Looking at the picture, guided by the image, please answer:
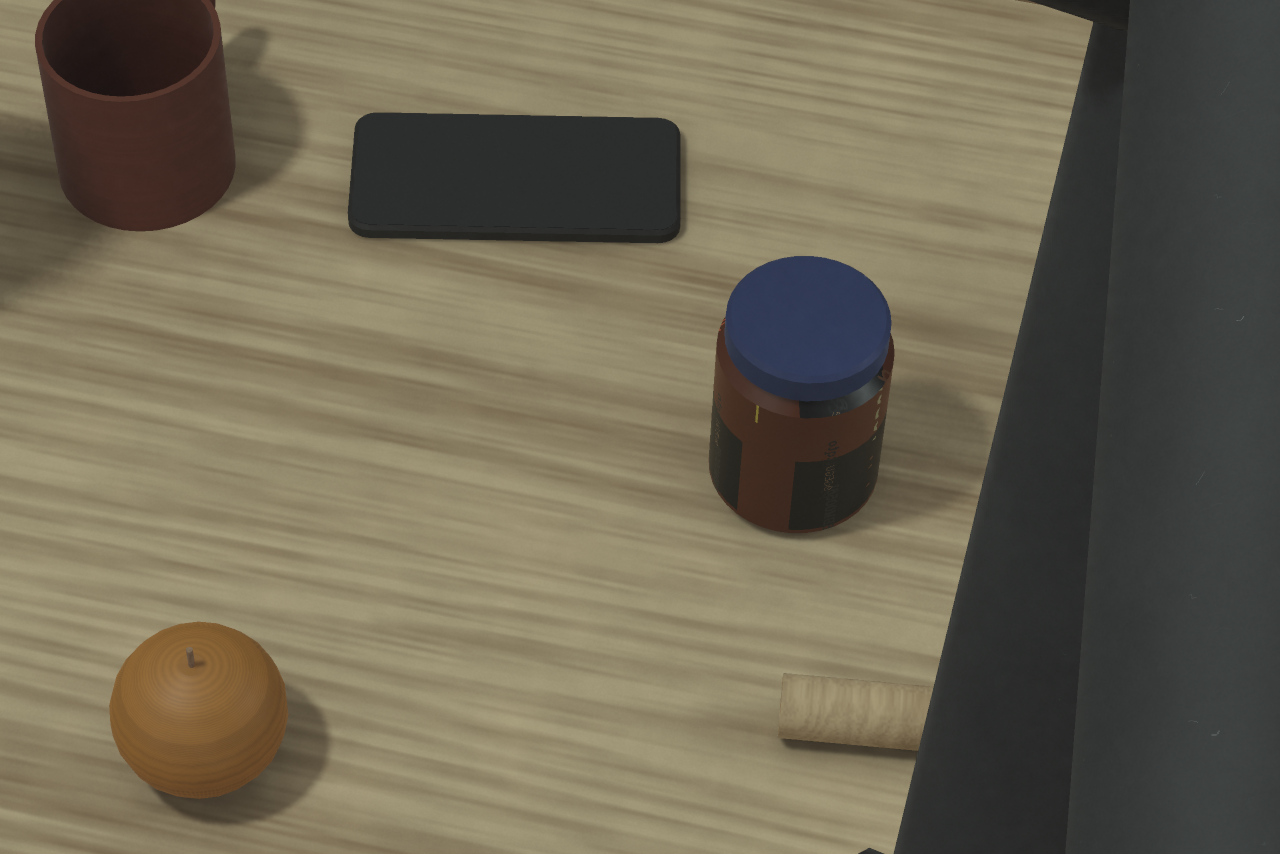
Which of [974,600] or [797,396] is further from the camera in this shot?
[797,396]

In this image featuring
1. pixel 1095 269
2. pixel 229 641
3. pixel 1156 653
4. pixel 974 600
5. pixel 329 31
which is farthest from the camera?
pixel 329 31

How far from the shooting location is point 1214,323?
0.591m

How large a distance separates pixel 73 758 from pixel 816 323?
328 millimetres

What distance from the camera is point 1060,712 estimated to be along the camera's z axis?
79.8 centimetres

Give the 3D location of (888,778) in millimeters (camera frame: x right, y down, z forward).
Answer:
(95, 134, 1192)

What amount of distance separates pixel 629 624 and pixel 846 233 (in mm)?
227

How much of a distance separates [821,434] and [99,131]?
33.6 centimetres

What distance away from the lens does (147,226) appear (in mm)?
1349

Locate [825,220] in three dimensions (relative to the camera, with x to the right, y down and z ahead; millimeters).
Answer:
(81, -90, 1365)

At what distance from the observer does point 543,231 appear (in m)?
1.348

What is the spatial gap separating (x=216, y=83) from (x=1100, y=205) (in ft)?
2.226

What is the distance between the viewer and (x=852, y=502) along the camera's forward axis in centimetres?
125.1

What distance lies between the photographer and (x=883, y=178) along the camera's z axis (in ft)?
4.530

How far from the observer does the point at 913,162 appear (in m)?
1.387

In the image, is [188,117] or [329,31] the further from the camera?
[329,31]

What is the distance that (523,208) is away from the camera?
1354 mm
